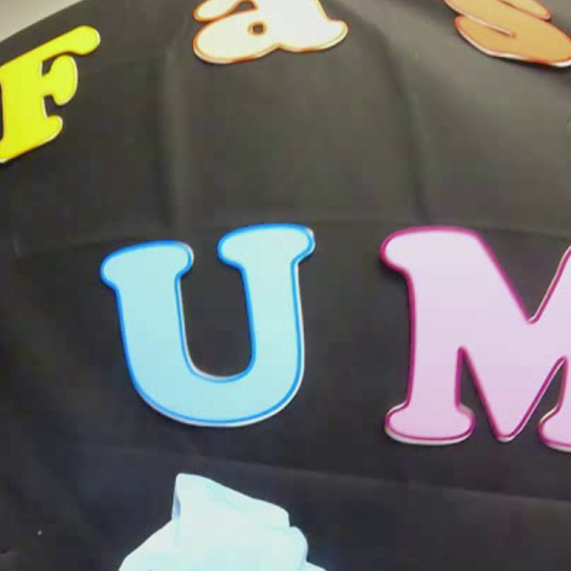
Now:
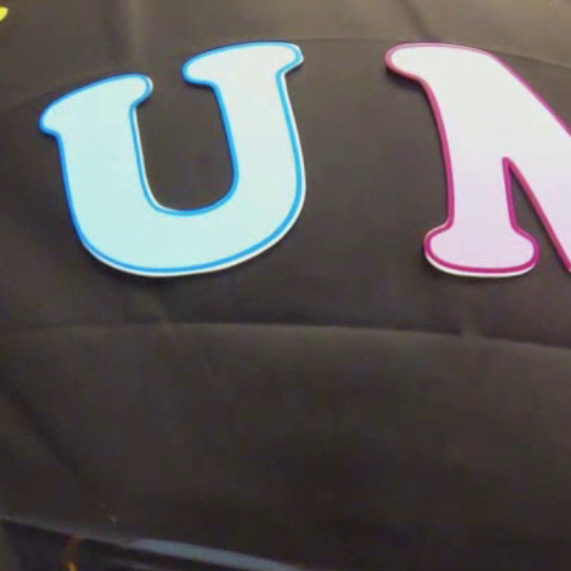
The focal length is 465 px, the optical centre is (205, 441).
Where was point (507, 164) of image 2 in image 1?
[462, 352]
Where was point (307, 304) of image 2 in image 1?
[298, 454]
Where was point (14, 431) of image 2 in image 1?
[69, 512]
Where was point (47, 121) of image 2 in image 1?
[107, 272]
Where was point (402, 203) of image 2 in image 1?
[376, 382]
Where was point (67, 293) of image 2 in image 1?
[120, 419]
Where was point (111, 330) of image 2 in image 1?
[154, 453]
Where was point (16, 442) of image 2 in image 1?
[69, 520]
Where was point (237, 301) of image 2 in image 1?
[250, 447]
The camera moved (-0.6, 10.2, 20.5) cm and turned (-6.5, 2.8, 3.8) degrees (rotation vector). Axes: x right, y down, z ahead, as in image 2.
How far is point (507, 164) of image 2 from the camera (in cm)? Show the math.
In image 1: (462, 352)
Lens distortion: too large to triangulate
Depth ≈ 29.1 cm
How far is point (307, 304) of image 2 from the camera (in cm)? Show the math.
In image 1: (298, 454)
Lens distortion: too large to triangulate
Depth ≈ 45.5 cm
